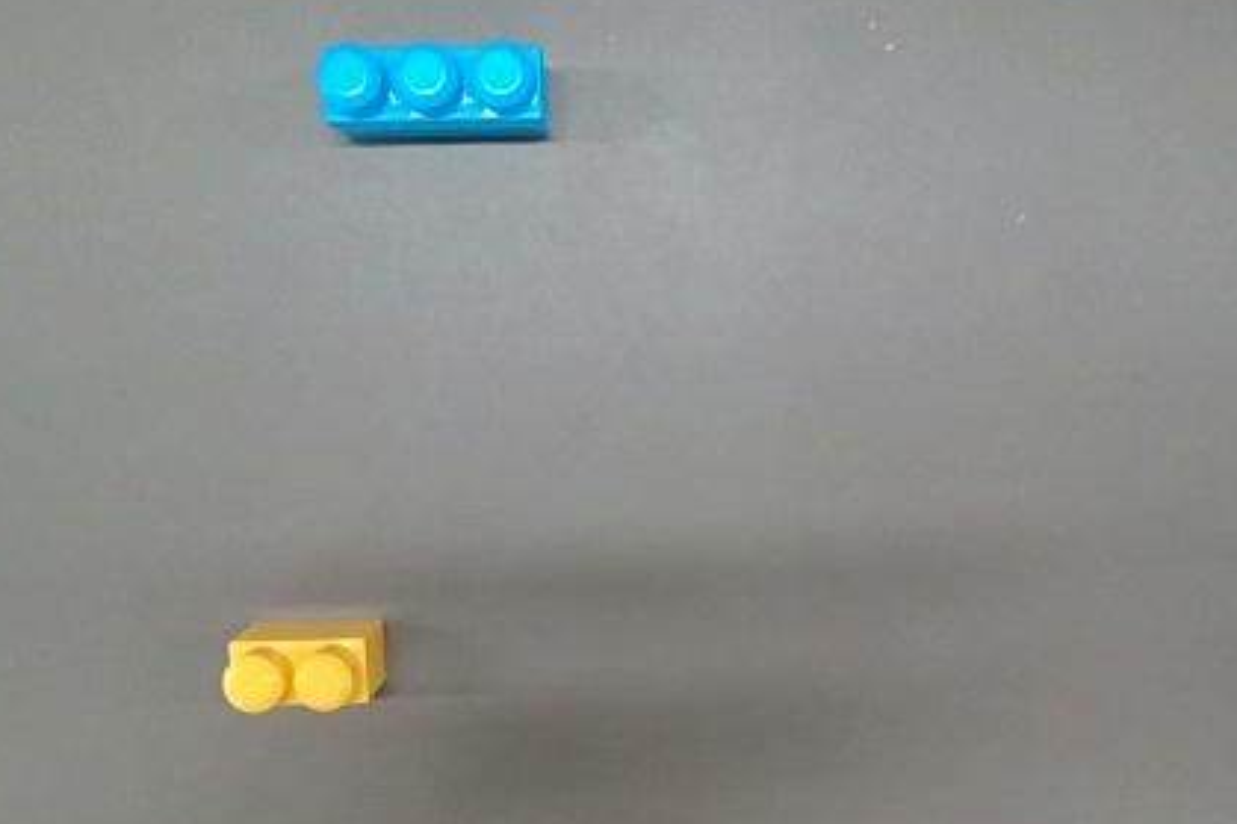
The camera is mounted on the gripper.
**If the robot turned its wrist camera as little as possible so that the small orange-yellow plastic block at (320, 668) just slipped out of view, would it turn right or left?**
right

**Right or left: which direction should I push the blue three-stud brick at (385, 93) to close its gap with the photo's centre line?**
right

**In a Cartesian frame with y pointing up over the image, would subtracting the y of the small orange-yellow plastic block at (320, 668) from the y of the blue three-stud brick at (385, 93) give a negative or positive number?**
positive

**Which of the blue three-stud brick at (385, 93) or the small orange-yellow plastic block at (320, 668) would a wiper moving upward from the image's bottom border reach sooner?**
the small orange-yellow plastic block

